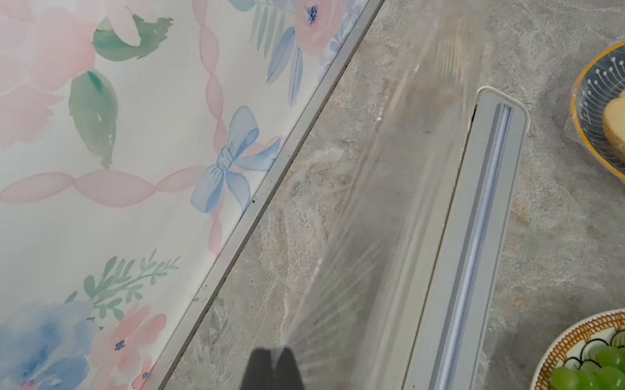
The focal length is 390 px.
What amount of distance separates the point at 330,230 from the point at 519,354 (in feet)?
0.709

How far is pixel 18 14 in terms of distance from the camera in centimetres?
26.5

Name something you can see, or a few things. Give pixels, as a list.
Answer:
- plastic wrap (405,209)

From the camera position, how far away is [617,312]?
36.2 cm

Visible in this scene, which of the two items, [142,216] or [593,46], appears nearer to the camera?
[142,216]

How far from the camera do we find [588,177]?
0.454m

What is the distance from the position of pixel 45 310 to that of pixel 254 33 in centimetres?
36.9

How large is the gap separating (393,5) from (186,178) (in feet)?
1.483

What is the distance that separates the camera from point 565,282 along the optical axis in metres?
0.418

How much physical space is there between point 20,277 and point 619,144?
1.900 ft

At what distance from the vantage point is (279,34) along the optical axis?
52.6cm

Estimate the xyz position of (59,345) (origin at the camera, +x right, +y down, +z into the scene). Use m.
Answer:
(-0.254, 0.139, 0.387)

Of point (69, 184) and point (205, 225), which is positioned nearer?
point (69, 184)

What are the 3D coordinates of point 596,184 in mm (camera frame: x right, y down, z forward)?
(296, -15, 450)

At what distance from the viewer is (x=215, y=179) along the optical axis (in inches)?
19.84

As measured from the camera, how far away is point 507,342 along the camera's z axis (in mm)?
409

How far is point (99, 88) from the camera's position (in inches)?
13.25
